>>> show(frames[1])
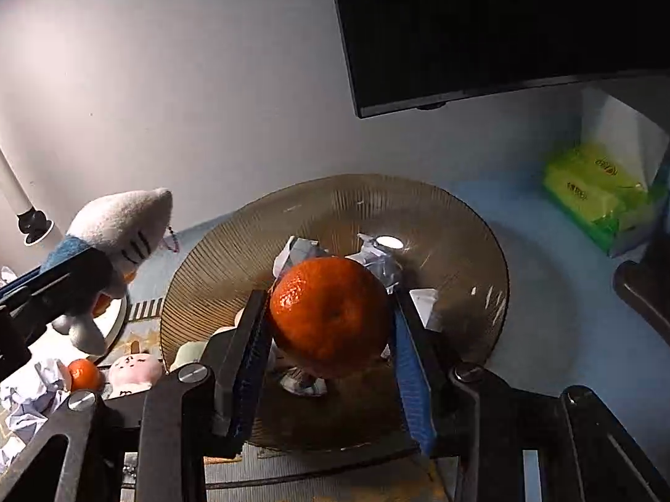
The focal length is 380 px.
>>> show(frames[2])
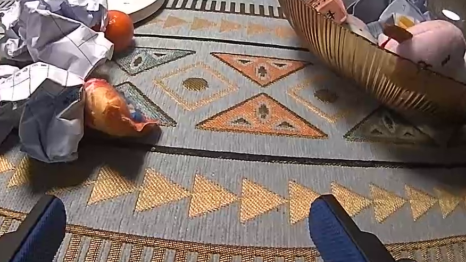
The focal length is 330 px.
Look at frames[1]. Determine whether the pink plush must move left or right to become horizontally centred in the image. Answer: right
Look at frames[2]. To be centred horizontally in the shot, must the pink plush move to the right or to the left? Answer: left
